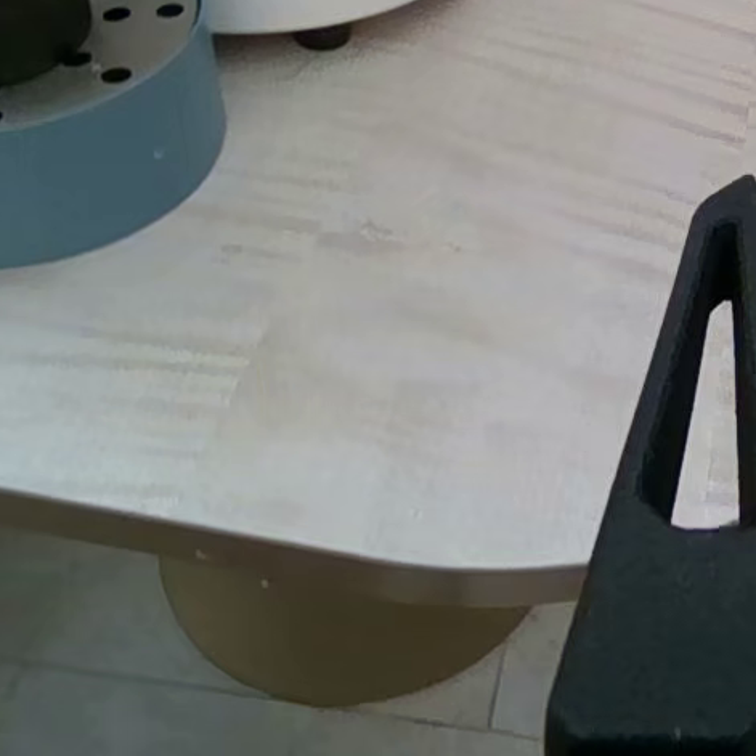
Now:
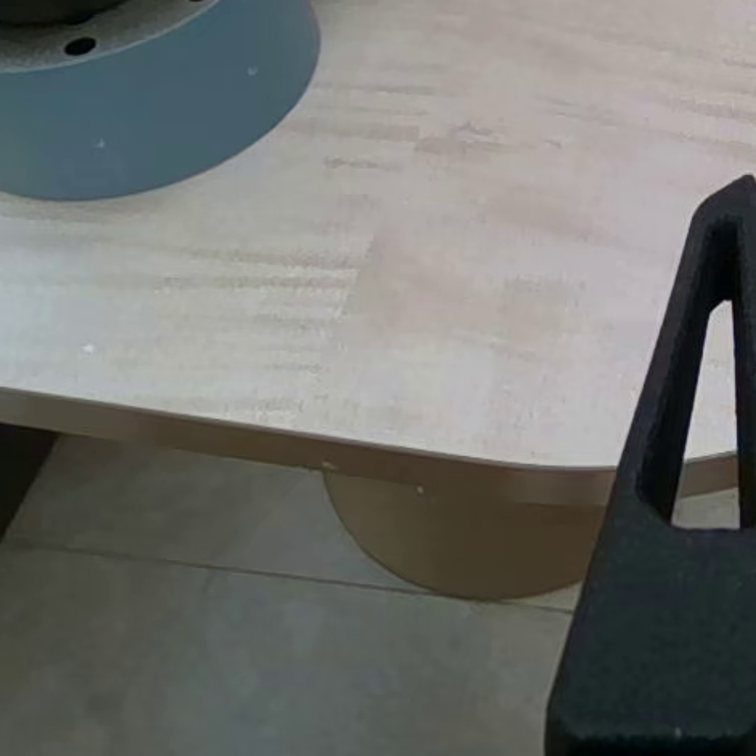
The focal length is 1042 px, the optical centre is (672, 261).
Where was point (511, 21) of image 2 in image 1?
[420, 125]
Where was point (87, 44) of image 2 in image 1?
out of view
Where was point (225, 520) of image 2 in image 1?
[46, 610]
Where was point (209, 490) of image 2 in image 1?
[32, 576]
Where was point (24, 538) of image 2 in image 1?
out of view
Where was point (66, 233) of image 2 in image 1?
out of view
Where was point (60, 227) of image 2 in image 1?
out of view
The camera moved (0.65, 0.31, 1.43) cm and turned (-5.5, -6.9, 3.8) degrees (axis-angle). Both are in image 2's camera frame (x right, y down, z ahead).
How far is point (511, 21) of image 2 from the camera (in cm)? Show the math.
Match in image 1: (420, 125)
Lens distortion: small
With the camera's turn undone = (420, 125) rotated by (5.5, 6.9, -3.8) degrees = (535, 39)
Parallax in x = 535 - 511 = 24 px
Pixels from centre = 535 - 672 = -137 px
Depth = (focal length * move right - pixels from centre * move ahead) / parallax = (1042 * 0.65 - (-137) * 1.43) / 24 = (677.3 - (-195.91)) / 24 = 873.21 / 24 = 36.4 cm
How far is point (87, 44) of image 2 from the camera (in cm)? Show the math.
Match in image 1: out of view, so can't triangulate
Estimated depth ~ 27.5 cm
